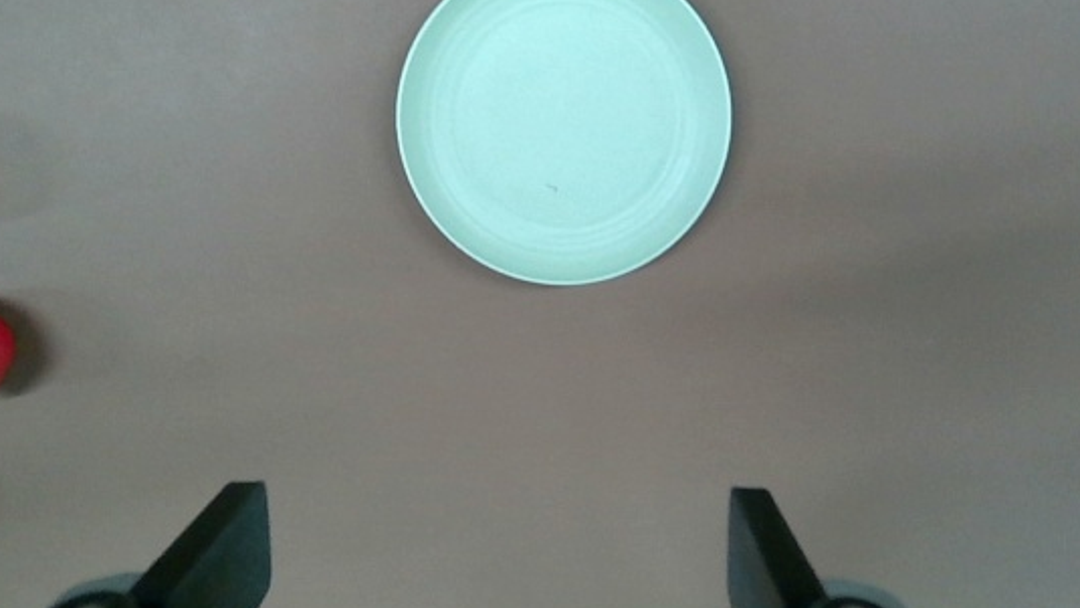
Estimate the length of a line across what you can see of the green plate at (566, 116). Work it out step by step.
Physical size ~ 22.6 cm
Edges: (396, 118), (731, 118)
Size in pixels = 731 - 396 = 335 px
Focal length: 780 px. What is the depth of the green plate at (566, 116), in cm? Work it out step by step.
Depth = focal length * physical size / size in pixels = 780 * 22.6 / 335 = 52.6 cm
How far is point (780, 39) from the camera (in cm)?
53.8
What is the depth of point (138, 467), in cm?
60.2
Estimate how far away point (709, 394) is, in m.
0.58
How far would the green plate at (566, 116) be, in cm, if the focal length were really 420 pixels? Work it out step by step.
Depth = focal length * physical size / size in pixels = 420 * 22.6 / 335 = 28.3 cm
